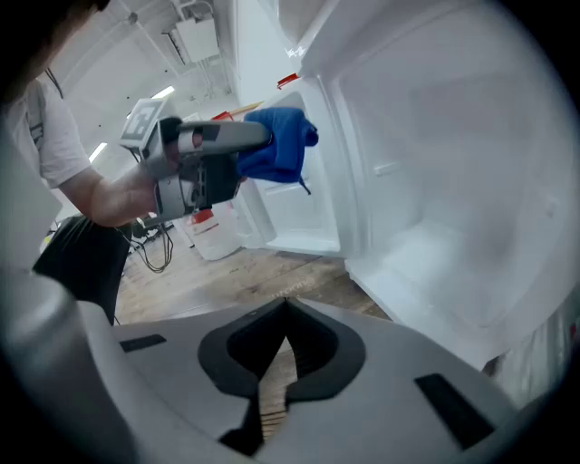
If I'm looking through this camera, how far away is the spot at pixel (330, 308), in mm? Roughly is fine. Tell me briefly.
Looks like 85mm.
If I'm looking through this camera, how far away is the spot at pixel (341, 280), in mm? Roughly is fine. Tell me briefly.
Looks like 304mm.
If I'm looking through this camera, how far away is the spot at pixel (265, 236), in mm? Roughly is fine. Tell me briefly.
Looks like 436mm.
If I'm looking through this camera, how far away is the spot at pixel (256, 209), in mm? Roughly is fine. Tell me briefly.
Looks like 396mm.
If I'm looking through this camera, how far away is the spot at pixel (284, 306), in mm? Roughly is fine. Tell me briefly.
Looks like 96mm.
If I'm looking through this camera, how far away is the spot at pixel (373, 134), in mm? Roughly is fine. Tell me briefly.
Looks like 161mm.
